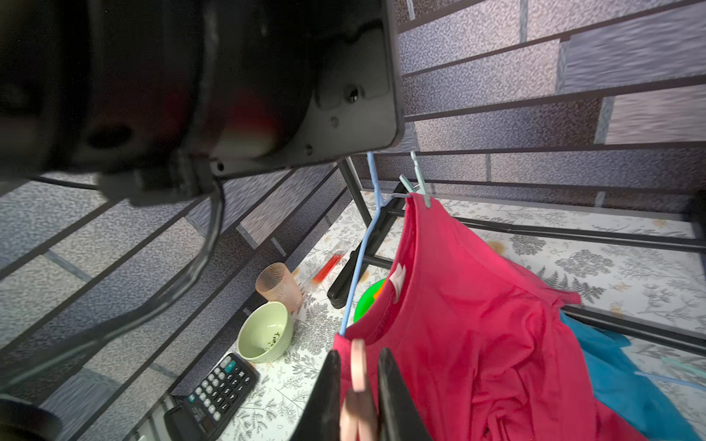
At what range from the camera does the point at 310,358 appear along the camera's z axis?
0.492 meters

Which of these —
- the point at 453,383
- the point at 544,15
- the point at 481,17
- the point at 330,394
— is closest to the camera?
the point at 330,394

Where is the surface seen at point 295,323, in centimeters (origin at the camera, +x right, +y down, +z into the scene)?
(-14.0, 21.7, 56.6)

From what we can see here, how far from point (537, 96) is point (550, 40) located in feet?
0.275

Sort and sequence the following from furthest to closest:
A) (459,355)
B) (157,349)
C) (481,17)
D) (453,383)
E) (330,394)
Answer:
1. (157,349)
2. (481,17)
3. (459,355)
4. (453,383)
5. (330,394)

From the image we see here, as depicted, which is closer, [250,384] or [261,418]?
[261,418]

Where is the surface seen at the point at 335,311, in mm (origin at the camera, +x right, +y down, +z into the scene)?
(-45, 184, 549)

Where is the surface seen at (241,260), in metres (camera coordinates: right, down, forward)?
(-0.300, 0.092, 0.644)

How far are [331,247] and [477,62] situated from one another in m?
0.521

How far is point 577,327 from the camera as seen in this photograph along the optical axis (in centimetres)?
32.8

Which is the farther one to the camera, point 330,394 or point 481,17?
point 481,17

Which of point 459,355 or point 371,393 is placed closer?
point 371,393

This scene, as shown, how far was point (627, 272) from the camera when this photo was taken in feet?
1.283

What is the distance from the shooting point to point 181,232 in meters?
0.534

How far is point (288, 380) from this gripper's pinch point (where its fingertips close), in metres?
0.466

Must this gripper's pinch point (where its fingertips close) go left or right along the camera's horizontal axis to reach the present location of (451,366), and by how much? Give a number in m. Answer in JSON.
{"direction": "right", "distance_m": 0.112}

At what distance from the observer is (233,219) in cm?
61.4

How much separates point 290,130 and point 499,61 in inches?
21.07

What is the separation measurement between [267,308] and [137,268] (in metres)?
0.261

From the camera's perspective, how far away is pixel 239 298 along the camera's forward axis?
655 millimetres

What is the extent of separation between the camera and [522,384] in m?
0.271

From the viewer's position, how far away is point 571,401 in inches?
9.00

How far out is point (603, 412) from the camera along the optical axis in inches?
8.79

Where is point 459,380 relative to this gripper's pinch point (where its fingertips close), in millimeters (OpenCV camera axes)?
(117, 118, 188)

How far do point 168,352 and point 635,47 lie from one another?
985 millimetres

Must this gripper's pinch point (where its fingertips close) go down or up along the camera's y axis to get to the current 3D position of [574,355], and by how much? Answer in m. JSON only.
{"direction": "down", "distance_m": 0.077}

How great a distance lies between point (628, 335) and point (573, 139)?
0.324 metres
